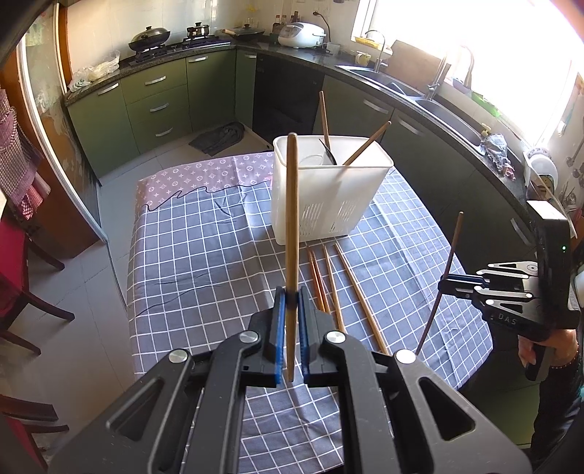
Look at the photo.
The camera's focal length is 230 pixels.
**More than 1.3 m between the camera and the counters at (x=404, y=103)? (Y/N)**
N.

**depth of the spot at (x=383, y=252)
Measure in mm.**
Around 367 mm.

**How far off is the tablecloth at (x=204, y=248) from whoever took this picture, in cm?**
The camera is 33.1 cm from the tablecloth at (x=204, y=248).

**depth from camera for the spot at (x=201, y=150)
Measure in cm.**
157.3 cm from the camera.

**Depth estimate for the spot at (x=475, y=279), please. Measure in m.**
0.180 m from the camera.

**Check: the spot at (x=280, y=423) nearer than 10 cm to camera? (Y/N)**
N.

